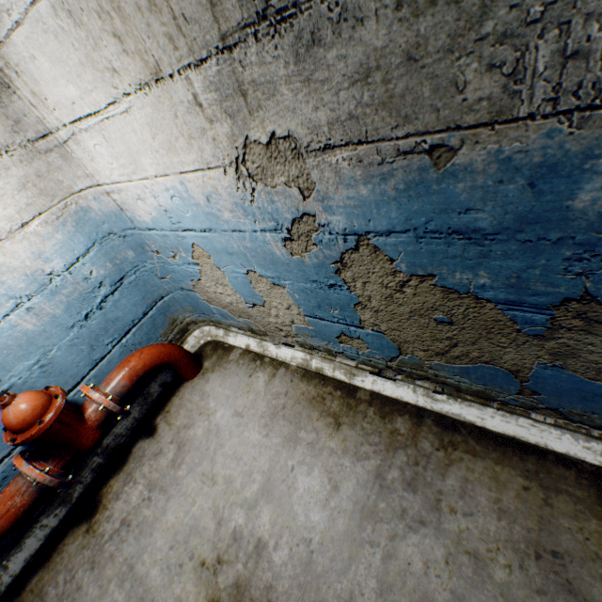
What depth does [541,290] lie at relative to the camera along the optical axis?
984 millimetres

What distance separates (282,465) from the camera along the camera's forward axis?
1.94 metres

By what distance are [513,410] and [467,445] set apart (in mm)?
313

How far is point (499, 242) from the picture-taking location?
93 centimetres

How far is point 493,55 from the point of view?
2.07ft

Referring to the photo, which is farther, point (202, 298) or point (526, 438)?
point (202, 298)

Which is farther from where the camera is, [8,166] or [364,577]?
[8,166]

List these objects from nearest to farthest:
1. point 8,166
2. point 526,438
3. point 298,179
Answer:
1. point 298,179
2. point 526,438
3. point 8,166

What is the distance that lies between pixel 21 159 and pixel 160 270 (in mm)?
1043

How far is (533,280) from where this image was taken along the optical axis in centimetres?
97

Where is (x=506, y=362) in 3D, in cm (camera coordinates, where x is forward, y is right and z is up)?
(133, 91, -27)

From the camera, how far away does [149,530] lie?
1.95 m

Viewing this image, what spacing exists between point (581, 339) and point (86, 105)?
2254 mm

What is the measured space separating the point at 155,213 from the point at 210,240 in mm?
402

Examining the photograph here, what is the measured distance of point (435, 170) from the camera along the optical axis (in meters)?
0.86

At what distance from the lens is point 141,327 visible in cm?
256

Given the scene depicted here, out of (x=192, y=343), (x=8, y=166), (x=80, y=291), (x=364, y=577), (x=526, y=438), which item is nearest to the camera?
(x=364, y=577)

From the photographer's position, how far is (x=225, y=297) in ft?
7.54

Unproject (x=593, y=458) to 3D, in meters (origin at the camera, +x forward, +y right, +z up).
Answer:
(1.42, 1.37, -0.74)

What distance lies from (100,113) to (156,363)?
171cm

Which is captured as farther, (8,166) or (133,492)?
(133,492)

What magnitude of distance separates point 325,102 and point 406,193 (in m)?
0.36

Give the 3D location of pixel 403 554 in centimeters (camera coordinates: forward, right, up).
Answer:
(146, 50, -123)
